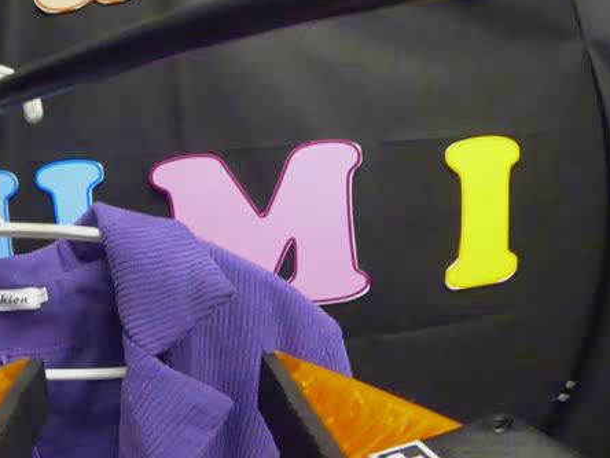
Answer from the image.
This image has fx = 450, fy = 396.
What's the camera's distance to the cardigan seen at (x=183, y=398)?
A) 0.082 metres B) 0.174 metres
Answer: B)
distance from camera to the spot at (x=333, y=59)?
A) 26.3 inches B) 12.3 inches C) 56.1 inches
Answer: A)
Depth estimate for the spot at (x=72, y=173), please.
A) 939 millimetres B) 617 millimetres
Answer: B)
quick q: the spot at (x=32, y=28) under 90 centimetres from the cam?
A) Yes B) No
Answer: A)
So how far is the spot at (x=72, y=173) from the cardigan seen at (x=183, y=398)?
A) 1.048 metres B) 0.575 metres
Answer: B)
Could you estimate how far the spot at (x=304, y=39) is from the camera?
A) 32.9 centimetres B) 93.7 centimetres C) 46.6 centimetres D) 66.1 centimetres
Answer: D)
